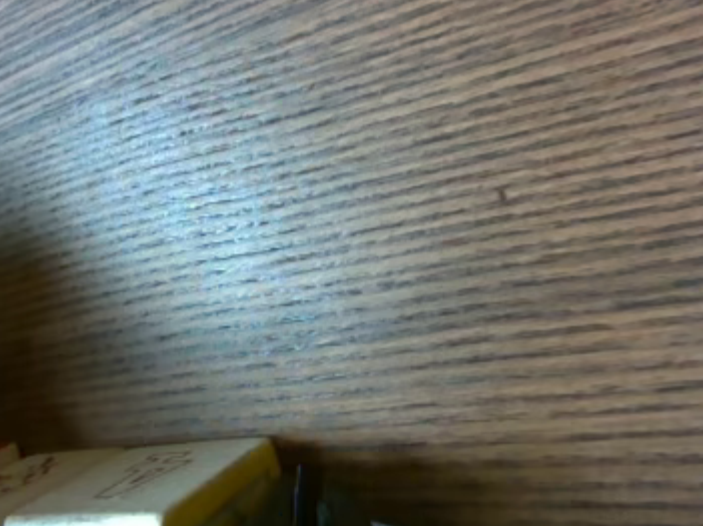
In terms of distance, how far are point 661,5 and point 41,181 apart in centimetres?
10.5

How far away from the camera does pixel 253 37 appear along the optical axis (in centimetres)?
10.0

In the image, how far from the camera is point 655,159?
0.268 feet

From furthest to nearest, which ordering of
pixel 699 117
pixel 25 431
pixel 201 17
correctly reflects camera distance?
pixel 25 431 → pixel 201 17 → pixel 699 117

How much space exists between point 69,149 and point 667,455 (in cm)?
10.7

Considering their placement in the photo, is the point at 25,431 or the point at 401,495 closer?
the point at 401,495

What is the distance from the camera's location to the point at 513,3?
0.085 m

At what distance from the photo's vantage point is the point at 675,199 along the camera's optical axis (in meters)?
0.081

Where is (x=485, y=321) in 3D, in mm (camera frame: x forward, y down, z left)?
(91, 8, -18)

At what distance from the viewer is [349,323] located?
9.9cm

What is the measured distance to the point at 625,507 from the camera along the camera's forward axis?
8.8 cm

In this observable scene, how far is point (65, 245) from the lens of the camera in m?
0.119

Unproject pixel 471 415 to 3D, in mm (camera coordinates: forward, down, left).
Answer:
(94, 22, -17)

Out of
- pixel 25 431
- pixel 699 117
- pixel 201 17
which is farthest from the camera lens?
pixel 25 431

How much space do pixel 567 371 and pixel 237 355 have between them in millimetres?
51

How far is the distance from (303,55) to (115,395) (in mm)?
70

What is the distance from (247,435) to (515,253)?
54 mm

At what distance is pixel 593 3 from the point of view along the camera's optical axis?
0.269 ft

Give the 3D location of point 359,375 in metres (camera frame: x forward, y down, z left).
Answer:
(0.100, 0.017, -0.001)

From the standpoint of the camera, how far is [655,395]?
3.33 inches

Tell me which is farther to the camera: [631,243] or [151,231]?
[151,231]

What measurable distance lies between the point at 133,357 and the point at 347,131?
0.188ft

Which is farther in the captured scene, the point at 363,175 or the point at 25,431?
the point at 25,431
